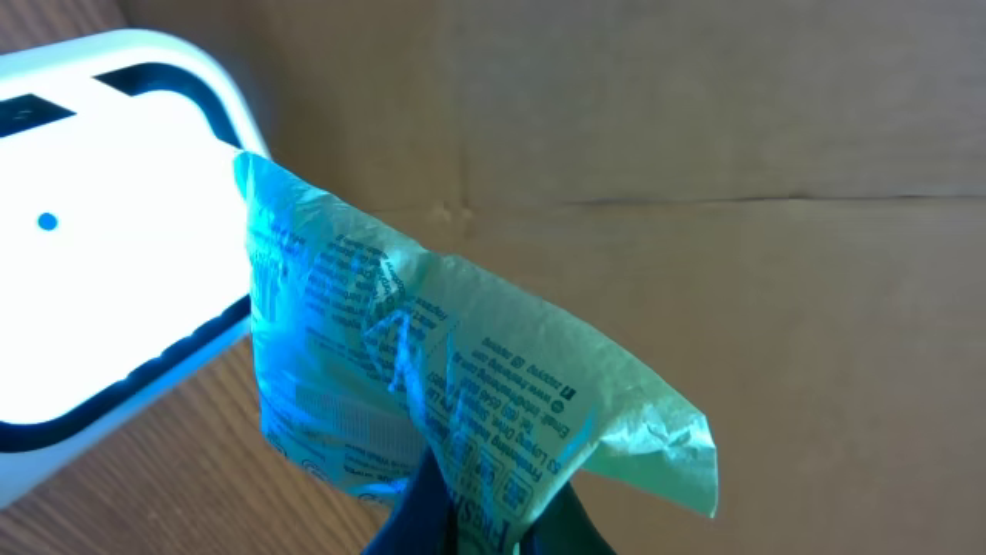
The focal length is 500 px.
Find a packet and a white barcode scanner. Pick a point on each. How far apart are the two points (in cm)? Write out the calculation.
Packet: pixel (416, 356), depth ≈ 8.4 cm
White barcode scanner: pixel (128, 125), depth ≈ 11.6 cm
Difference in the image plane ≈ 8.7 cm
Depth difference = 11.6 − 8.4 = 3.2 cm
Straight-line distance = √(difference in the image plane² + depth difference²) = √(8.7² + 3.2²) = 9.3 cm
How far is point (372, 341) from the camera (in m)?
0.09
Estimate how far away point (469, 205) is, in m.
0.21
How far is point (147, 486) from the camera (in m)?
0.21
